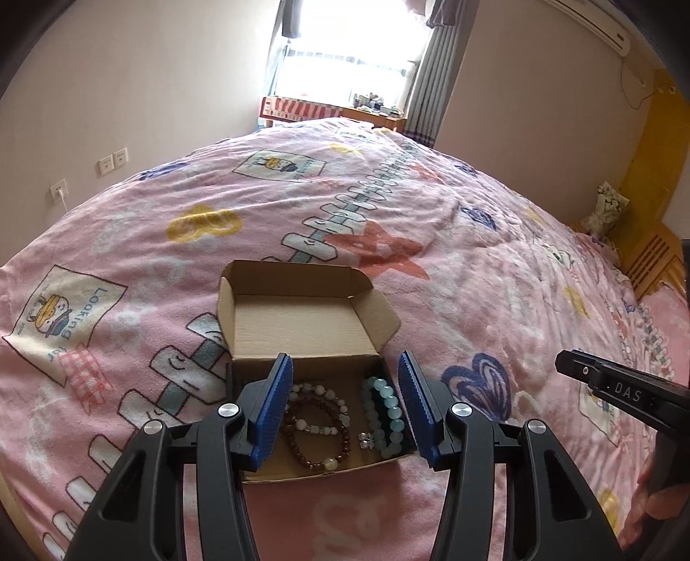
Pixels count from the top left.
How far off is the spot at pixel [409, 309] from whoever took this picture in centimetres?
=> about 34.6 centimetres
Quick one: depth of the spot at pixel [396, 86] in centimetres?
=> about 186.7 centimetres
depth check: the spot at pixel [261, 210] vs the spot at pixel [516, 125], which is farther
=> the spot at pixel [516, 125]
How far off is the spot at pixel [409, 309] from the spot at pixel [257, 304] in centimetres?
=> about 19.4 centimetres
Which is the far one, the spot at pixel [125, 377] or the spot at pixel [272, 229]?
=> the spot at pixel [272, 229]
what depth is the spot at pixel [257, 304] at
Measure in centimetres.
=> about 28.3 centimetres
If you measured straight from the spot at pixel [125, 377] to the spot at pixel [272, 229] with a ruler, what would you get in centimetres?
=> about 29.7 centimetres
